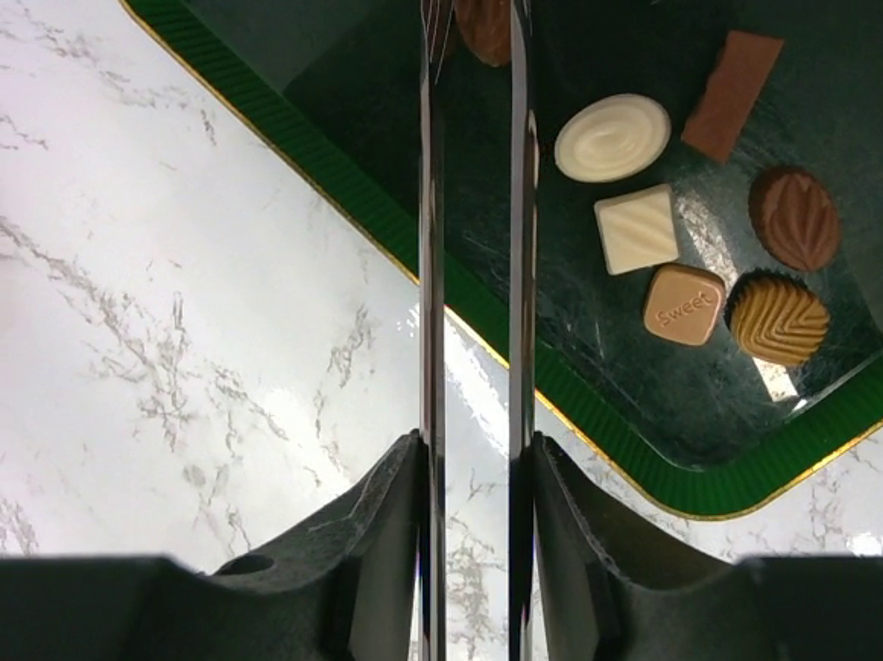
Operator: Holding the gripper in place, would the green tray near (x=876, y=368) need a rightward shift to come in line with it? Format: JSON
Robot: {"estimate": false}
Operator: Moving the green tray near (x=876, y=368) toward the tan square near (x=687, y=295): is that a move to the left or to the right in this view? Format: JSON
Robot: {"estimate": "left"}
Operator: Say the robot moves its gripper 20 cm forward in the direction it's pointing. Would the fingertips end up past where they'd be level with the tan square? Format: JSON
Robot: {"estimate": true}
